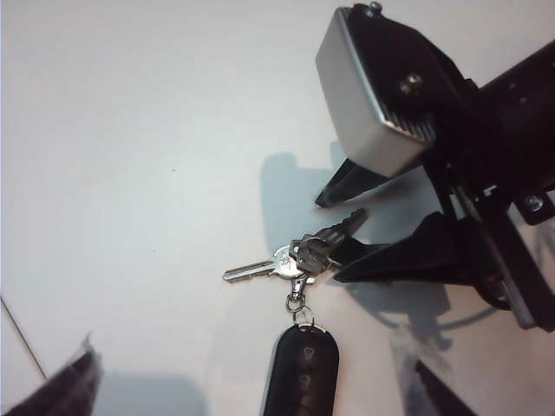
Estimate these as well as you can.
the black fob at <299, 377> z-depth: 204 mm
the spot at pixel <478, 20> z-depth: 376 mm
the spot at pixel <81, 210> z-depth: 249 mm
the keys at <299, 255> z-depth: 243 mm
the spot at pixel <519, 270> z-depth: 153 mm
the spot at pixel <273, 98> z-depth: 307 mm
